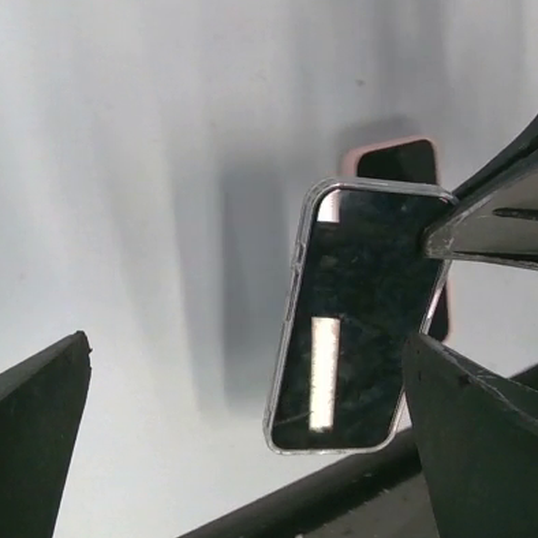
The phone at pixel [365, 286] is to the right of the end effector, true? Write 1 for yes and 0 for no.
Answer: 1
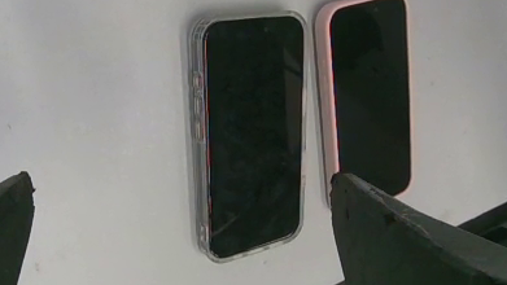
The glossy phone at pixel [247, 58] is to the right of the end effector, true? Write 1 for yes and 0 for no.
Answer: 1
